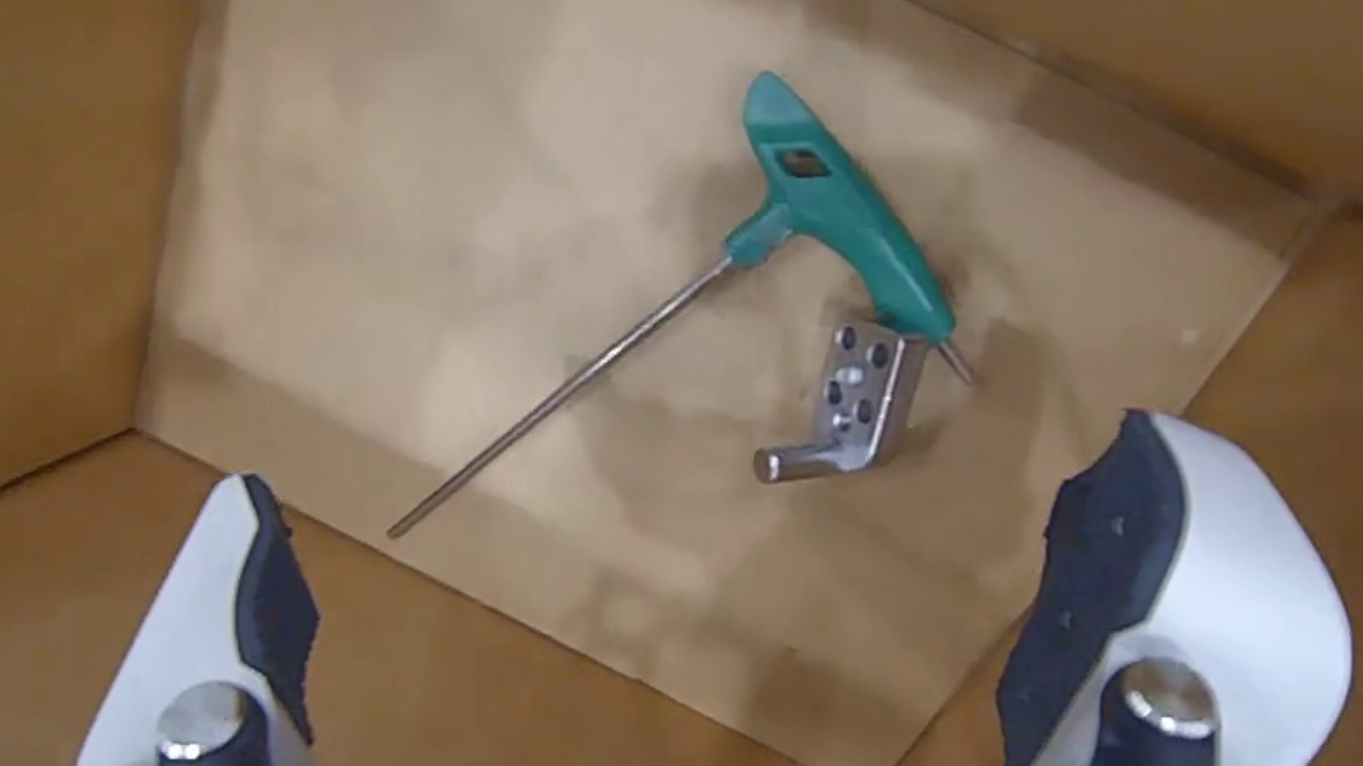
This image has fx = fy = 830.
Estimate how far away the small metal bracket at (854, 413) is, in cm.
21.9
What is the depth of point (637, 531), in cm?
25.8
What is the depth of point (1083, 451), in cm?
22.2
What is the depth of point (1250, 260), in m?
0.20
